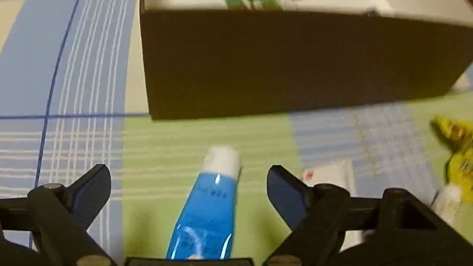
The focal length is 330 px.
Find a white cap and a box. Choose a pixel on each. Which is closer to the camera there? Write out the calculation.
White cap: pixel (221, 159), depth ~ 23.4 cm
Box: pixel (389, 29), depth ~ 20.6 cm
Comparison: 20.6 < 23.4
Answer: box
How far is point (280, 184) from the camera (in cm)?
12.5
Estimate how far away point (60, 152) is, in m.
0.26
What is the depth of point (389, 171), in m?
0.26
